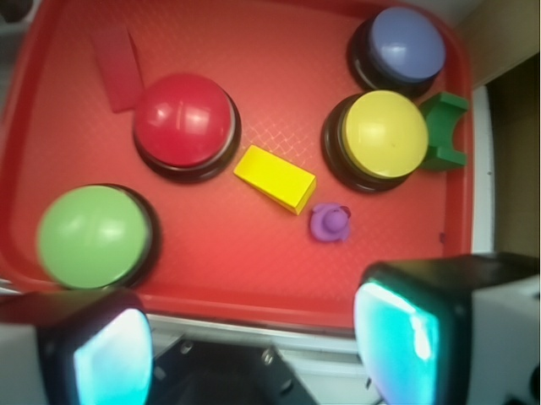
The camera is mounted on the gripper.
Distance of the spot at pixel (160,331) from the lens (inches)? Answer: Approx. 8.6 in
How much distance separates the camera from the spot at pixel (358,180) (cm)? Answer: Approx. 22.8 cm
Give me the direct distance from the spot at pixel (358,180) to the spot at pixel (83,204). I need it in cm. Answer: Approx. 21.0 cm
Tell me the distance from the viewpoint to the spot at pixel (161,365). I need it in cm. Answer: Approx. 20.2 cm
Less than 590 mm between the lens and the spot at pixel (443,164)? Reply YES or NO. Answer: YES
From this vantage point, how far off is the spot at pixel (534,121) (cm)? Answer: Approx. 23.5 cm
